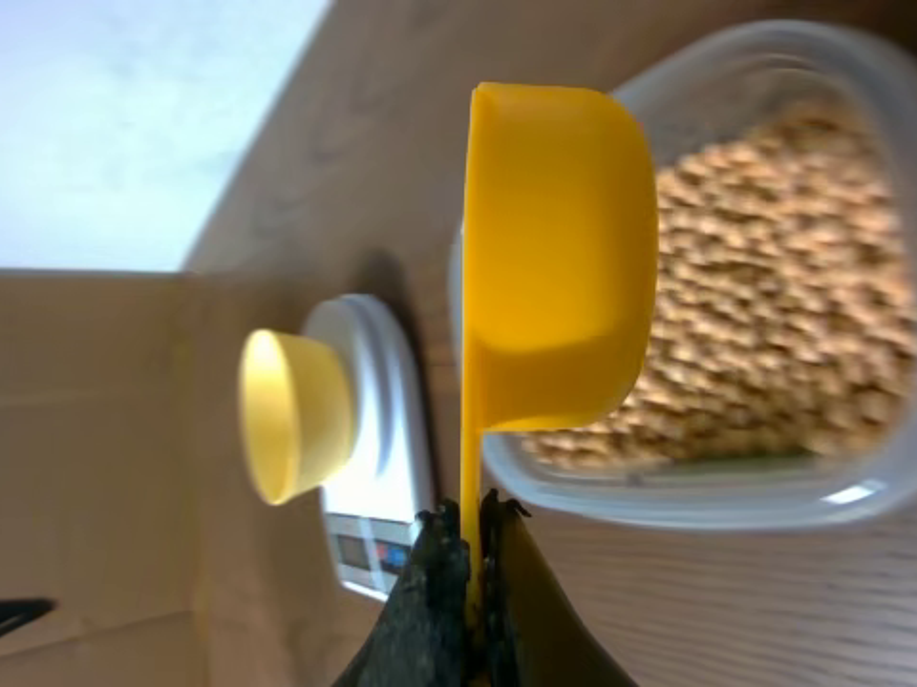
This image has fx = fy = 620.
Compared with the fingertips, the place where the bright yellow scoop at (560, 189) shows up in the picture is higher.
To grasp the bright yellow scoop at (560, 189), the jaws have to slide right.
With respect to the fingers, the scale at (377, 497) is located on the left.
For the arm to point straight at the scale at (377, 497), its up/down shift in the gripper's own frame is 201 mm down.
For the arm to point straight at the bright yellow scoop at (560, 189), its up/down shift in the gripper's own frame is 53 mm up.
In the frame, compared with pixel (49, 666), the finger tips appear higher.
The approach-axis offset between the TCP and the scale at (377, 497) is 268 mm.
